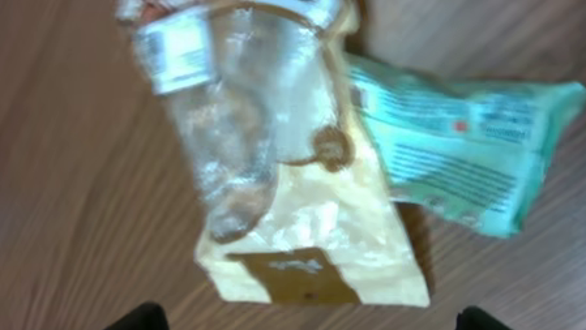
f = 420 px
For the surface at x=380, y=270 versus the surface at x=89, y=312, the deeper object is the surface at x=89, y=312.
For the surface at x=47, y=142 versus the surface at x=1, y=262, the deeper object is the surface at x=1, y=262.
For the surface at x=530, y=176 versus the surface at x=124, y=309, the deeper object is the surface at x=124, y=309.
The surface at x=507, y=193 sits 18.0 cm from the camera.
